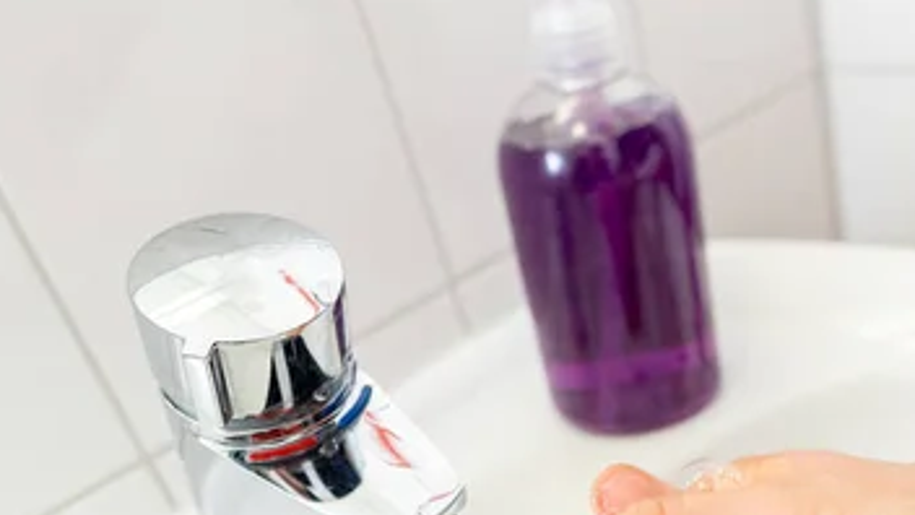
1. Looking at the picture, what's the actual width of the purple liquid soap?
around 6.6 centimeters
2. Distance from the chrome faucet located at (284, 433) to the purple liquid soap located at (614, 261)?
around 19.3 centimeters
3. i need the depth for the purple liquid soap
around 66.2 centimeters
